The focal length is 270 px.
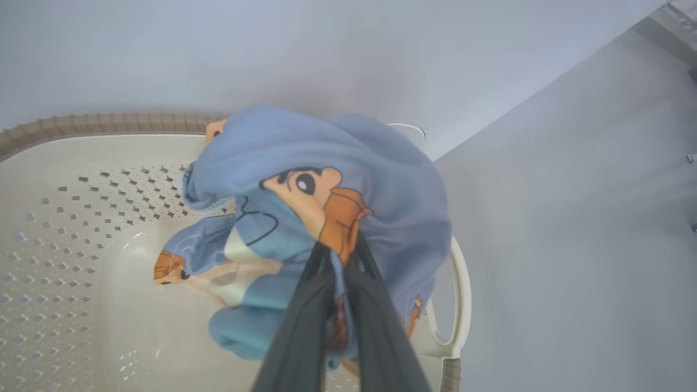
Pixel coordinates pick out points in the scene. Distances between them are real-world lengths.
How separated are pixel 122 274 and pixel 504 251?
48.7 cm

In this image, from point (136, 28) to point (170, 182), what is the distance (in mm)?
118

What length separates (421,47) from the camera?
151 millimetres

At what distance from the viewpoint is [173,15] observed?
0.339 feet

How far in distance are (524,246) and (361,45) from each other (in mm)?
453

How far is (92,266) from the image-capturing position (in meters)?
0.22

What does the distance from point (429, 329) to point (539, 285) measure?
13.86 inches

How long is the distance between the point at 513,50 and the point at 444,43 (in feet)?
0.18

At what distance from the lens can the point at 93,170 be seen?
0.523ft

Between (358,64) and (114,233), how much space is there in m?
0.24

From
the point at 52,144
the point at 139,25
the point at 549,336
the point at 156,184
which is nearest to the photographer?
the point at 139,25

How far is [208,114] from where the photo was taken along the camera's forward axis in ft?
0.55

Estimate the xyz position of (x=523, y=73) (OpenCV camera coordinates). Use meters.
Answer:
(0.132, -0.088, 0.199)

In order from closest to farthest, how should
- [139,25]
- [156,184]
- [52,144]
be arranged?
[139,25], [52,144], [156,184]

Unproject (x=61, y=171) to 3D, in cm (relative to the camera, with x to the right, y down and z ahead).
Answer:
(-16.8, -1.2, 15.0)

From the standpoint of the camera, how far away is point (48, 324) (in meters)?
0.19

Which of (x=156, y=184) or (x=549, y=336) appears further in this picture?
(x=549, y=336)

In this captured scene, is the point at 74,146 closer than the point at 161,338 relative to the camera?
Yes

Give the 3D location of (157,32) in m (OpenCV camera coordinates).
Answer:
(-0.079, -0.066, 0.108)

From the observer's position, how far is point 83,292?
213 mm

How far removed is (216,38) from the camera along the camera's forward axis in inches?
4.64

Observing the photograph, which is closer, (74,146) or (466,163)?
(74,146)

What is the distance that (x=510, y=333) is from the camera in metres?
0.37
